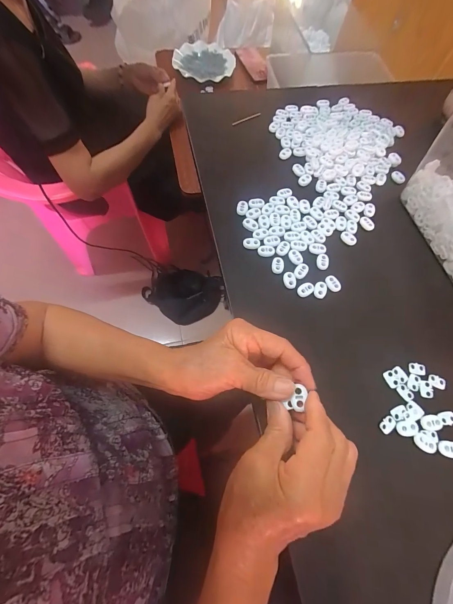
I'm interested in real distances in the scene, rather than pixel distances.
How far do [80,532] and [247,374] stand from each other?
179 mm

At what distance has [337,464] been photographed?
19.5cm

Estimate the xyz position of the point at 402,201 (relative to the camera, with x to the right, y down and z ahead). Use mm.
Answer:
(265, -151, 412)

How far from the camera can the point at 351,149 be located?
42.5 cm

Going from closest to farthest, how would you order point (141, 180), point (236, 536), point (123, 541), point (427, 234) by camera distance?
point (236, 536)
point (123, 541)
point (427, 234)
point (141, 180)

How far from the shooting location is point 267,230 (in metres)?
0.367

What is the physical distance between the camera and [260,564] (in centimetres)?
18.6

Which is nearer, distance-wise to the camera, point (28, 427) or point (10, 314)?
point (28, 427)

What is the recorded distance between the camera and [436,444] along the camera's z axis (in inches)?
11.29

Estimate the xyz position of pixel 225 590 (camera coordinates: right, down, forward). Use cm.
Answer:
(0.0, 19.2, 18.2)

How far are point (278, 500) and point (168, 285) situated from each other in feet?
3.329

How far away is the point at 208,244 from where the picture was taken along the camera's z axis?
4.238ft

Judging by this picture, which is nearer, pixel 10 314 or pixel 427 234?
pixel 10 314

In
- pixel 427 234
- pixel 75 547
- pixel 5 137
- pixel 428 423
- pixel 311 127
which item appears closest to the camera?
pixel 75 547

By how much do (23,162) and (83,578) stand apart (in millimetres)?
864

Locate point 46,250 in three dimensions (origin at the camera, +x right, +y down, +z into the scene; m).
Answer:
(-0.900, -0.255, 1.372)

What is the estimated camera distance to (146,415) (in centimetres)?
38.2

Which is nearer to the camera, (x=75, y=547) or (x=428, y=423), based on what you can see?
(x=75, y=547)

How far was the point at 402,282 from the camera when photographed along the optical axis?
0.376 metres

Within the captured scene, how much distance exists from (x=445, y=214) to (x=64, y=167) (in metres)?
0.729

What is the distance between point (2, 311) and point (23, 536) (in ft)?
0.612

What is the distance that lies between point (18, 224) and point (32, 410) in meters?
1.436

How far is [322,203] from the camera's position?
39.1 centimetres
